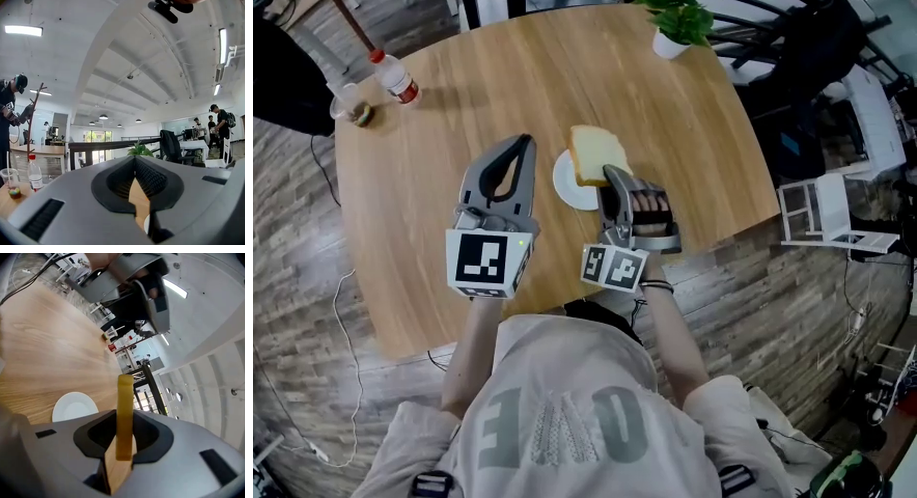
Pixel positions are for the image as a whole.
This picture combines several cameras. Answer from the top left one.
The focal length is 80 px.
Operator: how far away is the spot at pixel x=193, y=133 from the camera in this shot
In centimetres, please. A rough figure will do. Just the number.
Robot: 259
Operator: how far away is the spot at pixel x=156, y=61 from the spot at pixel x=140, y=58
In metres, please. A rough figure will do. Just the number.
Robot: 0.58
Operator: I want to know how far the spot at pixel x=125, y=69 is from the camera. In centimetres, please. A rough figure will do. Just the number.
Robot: 283
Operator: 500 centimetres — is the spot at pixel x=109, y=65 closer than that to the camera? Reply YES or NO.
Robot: YES
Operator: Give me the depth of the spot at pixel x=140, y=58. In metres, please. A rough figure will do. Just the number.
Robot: 2.14
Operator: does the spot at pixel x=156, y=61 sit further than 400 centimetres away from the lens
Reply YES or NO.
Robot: NO
